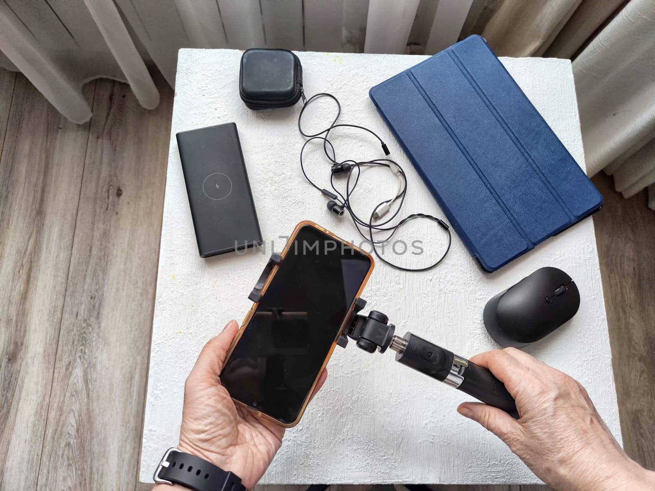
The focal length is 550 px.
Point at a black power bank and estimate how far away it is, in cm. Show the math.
Position in the image: (219, 190)
Edges: (204, 128), (231, 251)
Size in pixels = √((231 − 204)² + (251 − 128)²) = 126 px
True size ≈ 13.0 cm
Depth = focal length × true size ÷ size in pixels = 550 × 13.0 ÷ 126 = 56.7 cm
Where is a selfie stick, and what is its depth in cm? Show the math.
Position in the image: (426, 359)
Edges: (350, 320), (516, 403)
Size in pixels = √((516 − 350)² + (403 − 320)²) = 186 px
True size ≈ 16.0 cm
Depth = focal length × true size ÷ size in pixels = 550 × 16.0 ÷ 186 = 47.3 cm
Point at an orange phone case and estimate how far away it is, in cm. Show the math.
Position in the image: (333, 342)
Edges: (267, 418), (329, 232)
Size in pixels = √((329 − 267)² + (418 − 232)²) = 196 px
True size ≈ 17.6 cm
Depth = focal length × true size ÷ size in pixels = 550 × 17.6 ÷ 196 = 49.4 cm
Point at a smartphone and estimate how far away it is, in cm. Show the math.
Position in the image: (295, 323)
Edges: (254, 410), (337, 237)
Size in pixels = √((337 − 254)² + (410 − 237)²) = 192 px
True size ≈ 17.1 cm
Depth = focal length × true size ÷ size in pixels = 550 × 17.1 ÷ 192 = 49.0 cm
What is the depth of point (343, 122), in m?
0.609
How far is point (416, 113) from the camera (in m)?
0.600
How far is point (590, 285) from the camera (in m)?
0.566
